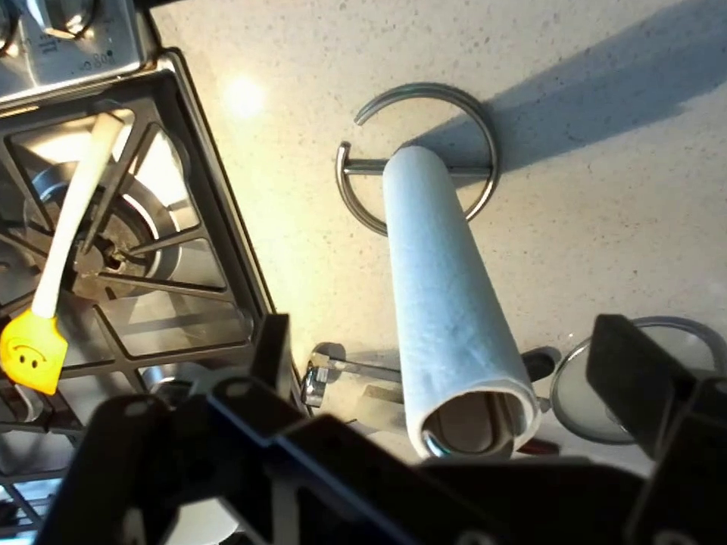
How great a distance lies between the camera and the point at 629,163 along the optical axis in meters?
0.476

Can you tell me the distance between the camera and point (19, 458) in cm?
68.6

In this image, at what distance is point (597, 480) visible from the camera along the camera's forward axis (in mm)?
93

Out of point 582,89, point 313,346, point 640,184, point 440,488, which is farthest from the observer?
point 313,346

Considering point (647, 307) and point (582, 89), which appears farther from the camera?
point (647, 307)

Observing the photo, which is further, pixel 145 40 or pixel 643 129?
pixel 643 129

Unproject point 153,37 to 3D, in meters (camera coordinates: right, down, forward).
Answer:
(-0.162, -0.182, 0.422)

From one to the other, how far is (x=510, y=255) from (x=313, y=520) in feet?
1.485

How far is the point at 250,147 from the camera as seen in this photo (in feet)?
1.545

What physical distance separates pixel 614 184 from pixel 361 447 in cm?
46.1

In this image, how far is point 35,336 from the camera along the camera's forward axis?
52.6cm

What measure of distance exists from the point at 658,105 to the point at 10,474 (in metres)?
0.812

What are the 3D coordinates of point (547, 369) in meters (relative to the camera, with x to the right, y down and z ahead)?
(0.187, 0.100, 0.581)

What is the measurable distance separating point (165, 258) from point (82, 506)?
1.649 feet

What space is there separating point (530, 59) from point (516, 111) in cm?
4.0

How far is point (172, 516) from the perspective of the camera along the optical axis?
4.34 inches

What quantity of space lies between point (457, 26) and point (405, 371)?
0.285 meters

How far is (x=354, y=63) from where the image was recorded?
0.434 metres

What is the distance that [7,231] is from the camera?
493mm

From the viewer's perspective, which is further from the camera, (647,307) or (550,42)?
(647,307)

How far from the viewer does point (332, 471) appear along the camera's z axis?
8.4cm

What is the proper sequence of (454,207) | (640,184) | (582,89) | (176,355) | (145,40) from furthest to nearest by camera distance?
(176,355), (640,184), (582,89), (145,40), (454,207)

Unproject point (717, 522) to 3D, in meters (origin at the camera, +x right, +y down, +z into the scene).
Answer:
(0.046, 0.032, 0.075)
